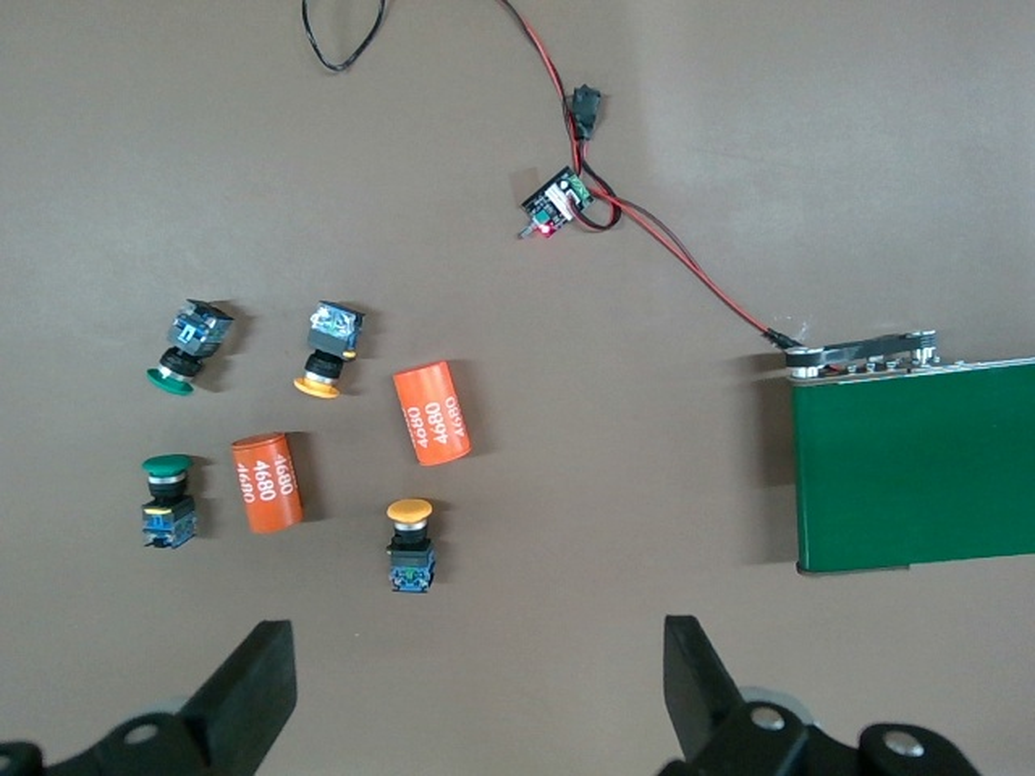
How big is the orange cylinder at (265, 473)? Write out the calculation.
Actual size ~ 8.4 cm
Edges: (257, 435), (278, 529)
Size in the image = sqrt((278 - 257)**2 + (529 - 435)**2) = 96 px
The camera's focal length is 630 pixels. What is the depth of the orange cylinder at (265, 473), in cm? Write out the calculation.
Distance = focal length * actual size / size in the image = 630 * 8.4 / 96 = 55.1 cm
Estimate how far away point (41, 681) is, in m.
0.622
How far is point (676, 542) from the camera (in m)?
0.561
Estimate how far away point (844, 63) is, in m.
0.485
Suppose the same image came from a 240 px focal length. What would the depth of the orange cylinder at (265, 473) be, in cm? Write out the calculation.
Distance = focal length * actual size / size in the image = 240 * 8.4 / 96 = 21.0 cm
